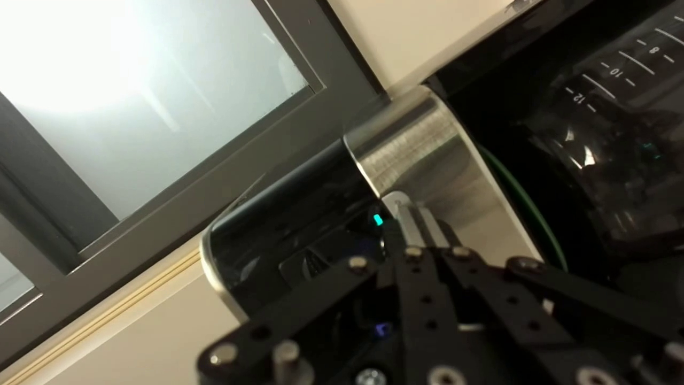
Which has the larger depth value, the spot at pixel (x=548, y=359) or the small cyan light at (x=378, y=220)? the small cyan light at (x=378, y=220)
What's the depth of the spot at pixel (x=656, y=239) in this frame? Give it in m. That's 0.188 meters.
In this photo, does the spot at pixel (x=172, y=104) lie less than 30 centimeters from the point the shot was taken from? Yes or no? no
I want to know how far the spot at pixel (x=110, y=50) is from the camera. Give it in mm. Estimated at 596 millimeters.
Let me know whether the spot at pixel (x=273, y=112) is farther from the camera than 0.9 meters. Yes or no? no
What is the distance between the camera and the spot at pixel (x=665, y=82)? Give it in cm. 18.1 centimeters, roughly.
